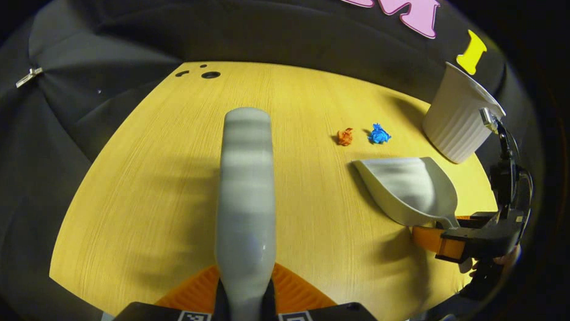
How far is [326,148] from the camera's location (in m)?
0.351

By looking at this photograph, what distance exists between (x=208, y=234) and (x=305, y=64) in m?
0.631

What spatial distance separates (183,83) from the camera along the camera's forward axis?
45.4 cm

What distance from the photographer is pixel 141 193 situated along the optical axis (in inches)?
8.84

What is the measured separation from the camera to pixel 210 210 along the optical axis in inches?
9.13

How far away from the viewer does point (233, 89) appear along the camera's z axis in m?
0.447

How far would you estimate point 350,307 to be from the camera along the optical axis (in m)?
0.064

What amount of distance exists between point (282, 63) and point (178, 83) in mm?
342

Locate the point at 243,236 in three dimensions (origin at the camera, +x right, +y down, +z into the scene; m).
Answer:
(-0.022, 0.048, 0.100)

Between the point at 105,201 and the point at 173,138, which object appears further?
the point at 173,138

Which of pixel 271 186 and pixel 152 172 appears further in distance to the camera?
pixel 152 172

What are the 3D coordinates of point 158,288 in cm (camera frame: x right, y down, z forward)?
(-13.7, 16.9, 14.4)

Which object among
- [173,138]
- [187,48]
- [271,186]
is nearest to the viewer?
[271,186]

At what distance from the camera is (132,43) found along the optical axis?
33.9 centimetres

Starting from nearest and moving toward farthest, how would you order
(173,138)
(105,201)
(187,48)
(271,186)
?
(271,186), (105,201), (173,138), (187,48)

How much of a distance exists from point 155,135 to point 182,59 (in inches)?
15.37

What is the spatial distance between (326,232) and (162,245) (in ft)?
0.706

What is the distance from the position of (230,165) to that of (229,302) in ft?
0.319

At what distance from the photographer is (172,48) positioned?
44.1cm

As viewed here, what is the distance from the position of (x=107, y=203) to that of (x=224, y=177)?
248mm

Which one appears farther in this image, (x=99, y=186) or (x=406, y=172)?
(x=406, y=172)

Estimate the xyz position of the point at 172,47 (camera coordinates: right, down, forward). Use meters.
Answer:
(-0.316, -0.416, 0.440)

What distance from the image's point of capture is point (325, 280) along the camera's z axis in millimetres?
196
